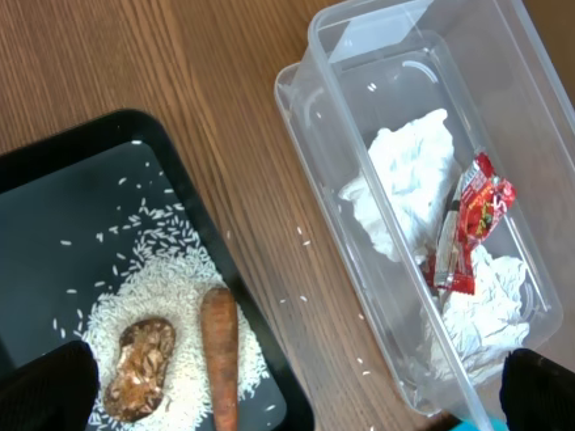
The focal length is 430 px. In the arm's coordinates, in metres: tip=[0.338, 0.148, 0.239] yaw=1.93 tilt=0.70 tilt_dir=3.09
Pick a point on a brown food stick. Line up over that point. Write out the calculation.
Brown food stick: pixel (219, 321)
Spot straight below the gripper: (200, 314)
Gap right in the picture ≈ 0.011 m
Gap up in the picture ≈ -0.004 m
Picture right, in the arm's axes = (cos(yaw), sin(yaw)) = (cos(1.93), sin(1.93)) = (-0.352, 0.936)
Picture up, in the arm's axes = (-sin(yaw), cos(yaw)) = (-0.936, -0.352)
Move = gap right * picture right + gap up * picture up = 0.011 * (-0.352, 0.936) + (-0.004) * (-0.936, -0.352) = (0.000, 0.012) m
Target = tip + move = (0.338, 0.148) + (0.000, 0.012) = (0.338, 0.160) m
Length of the move = sqrt(0.000^2 + 0.012^2) = 0.012 m
Lined up before the move (within 0.02 m)? 0.012 < 0.02, so yes
